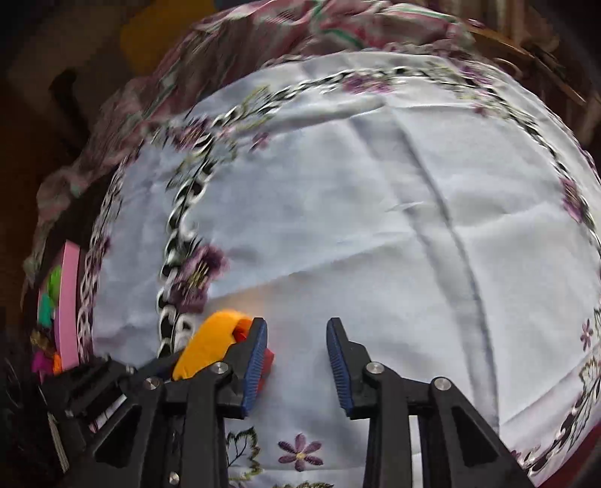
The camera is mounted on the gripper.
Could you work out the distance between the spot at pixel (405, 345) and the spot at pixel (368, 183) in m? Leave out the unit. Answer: 0.117
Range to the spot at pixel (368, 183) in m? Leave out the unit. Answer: 0.161
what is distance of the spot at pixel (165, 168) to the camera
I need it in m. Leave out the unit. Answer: 0.238
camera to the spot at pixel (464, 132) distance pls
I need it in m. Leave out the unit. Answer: 0.154
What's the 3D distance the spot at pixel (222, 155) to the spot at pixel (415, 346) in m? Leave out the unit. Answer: 0.239
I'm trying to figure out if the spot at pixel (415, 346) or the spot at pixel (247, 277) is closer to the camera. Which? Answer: spot at pixel (415, 346)
